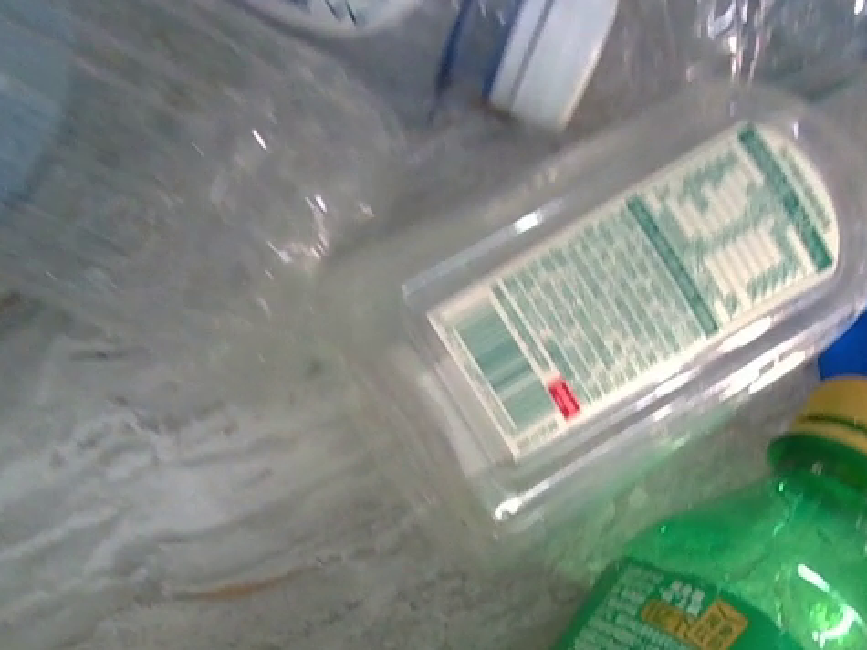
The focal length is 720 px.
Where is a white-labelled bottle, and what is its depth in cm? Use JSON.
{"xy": [537, 340], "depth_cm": 11.1}
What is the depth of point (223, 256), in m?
0.158
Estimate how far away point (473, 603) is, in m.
0.161
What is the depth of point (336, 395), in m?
0.161
